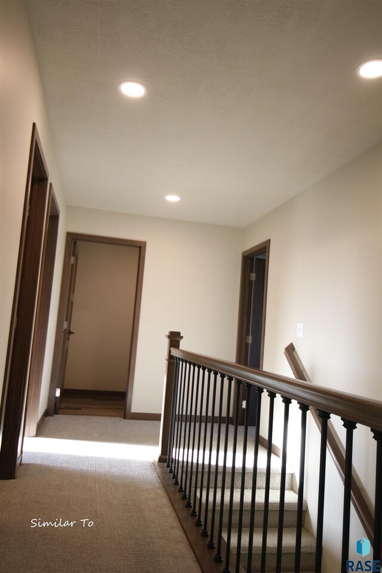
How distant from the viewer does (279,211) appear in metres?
4.37

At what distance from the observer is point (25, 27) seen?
1894mm

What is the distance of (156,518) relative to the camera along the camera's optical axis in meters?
2.27

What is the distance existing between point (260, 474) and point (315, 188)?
2422mm

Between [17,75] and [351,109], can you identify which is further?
[351,109]

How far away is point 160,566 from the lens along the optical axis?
1.82 meters

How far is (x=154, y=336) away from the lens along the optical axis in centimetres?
507

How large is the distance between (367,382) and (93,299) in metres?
4.79

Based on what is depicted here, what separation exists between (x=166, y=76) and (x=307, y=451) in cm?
288

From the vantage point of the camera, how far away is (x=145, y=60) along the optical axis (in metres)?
2.19

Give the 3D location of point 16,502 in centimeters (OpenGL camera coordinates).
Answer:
(-94, -117, -232)

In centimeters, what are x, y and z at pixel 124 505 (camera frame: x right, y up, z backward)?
(-37, -123, -240)

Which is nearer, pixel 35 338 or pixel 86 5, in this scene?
pixel 86 5

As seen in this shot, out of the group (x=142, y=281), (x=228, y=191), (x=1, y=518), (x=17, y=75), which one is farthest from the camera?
(x=142, y=281)

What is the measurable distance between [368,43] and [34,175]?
215cm

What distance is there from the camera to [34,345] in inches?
139

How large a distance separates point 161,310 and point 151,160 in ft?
6.90

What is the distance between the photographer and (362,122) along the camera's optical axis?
260cm

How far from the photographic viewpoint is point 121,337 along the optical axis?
6.74 m

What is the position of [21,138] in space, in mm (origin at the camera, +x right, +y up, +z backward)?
(-798, 697, -2025)

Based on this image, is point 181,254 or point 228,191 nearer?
point 228,191

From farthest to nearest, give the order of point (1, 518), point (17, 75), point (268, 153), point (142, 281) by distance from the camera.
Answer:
point (142, 281)
point (268, 153)
point (1, 518)
point (17, 75)

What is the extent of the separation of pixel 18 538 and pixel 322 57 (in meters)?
2.66
